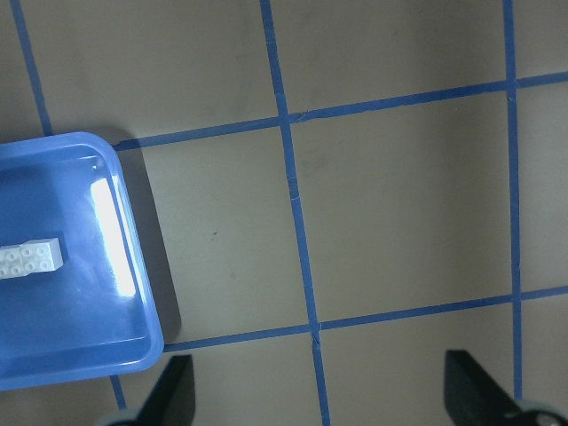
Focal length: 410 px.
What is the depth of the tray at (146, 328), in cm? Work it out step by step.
Physical size ≈ 27.0 cm
Edges: (49, 137), (83, 379)
Size in the image = √((83 - 49)² + (379 - 137)²) = 244 px
Distance from the camera = focal length × physical size / size in the image = 410 × 27.0 / 244 = 45.4 cm
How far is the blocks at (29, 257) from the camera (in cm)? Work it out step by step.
Physical size ≈ 3.4 cm
Edges: (26, 242), (32, 273)
Size in the image = √((32 - 26)² + (273 - 242)²) = 32 px
Distance from the camera = focal length × physical size / size in the image = 410 × 3.4 / 32 = 43.6 cm
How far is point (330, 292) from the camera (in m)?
0.48
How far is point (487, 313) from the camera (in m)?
0.49
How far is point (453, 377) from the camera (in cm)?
13.6
